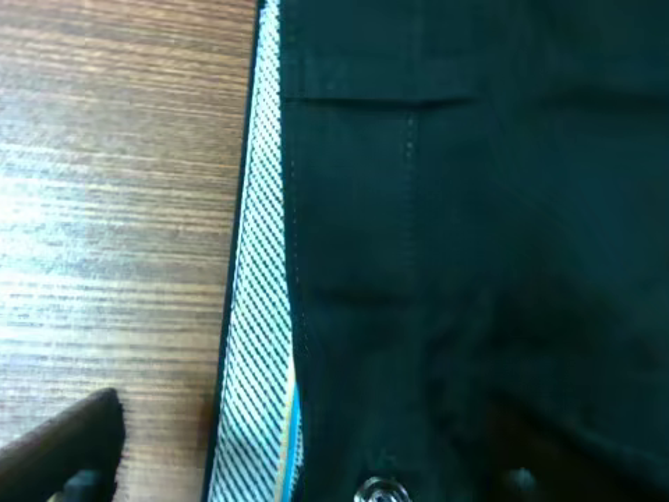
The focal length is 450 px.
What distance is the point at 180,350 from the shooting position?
12.1 cm

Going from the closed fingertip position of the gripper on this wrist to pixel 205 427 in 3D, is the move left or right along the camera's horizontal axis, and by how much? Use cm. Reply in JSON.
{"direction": "left", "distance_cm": 2.8}

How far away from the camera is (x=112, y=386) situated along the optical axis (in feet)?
0.382

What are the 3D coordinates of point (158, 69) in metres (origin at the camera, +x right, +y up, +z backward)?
(-0.051, 0.052, -0.127)

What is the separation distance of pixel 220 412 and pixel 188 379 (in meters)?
0.012

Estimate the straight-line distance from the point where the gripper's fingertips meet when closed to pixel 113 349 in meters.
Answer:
0.058

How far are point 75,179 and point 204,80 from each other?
45 millimetres

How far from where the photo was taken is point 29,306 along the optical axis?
11.4 centimetres

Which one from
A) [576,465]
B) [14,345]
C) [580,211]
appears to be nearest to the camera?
[576,465]

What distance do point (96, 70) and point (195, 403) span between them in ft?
0.318

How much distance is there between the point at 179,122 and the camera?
0.127 m

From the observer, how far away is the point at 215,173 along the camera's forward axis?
12.7 cm

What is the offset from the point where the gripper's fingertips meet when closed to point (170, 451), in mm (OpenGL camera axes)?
(-37, -20, -23)

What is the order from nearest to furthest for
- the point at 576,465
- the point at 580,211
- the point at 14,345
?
the point at 576,465
the point at 14,345
the point at 580,211

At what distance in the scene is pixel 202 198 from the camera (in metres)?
0.126

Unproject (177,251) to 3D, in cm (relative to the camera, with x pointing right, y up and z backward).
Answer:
(-4.4, 0.0, -12.3)

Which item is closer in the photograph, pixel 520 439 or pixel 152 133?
pixel 520 439

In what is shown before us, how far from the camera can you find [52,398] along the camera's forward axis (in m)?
0.113

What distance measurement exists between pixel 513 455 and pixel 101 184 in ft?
0.386

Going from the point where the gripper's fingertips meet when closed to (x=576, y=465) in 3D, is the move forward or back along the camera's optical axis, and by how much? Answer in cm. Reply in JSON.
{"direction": "back", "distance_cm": 3.0}

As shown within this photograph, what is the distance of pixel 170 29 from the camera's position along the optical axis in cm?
12.9

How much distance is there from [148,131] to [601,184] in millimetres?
145

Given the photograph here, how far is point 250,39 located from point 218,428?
111mm

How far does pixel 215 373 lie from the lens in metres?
0.122

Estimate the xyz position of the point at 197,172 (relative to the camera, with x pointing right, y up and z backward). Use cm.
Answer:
(-3.9, 2.2, -12.6)

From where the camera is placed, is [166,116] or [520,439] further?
[166,116]
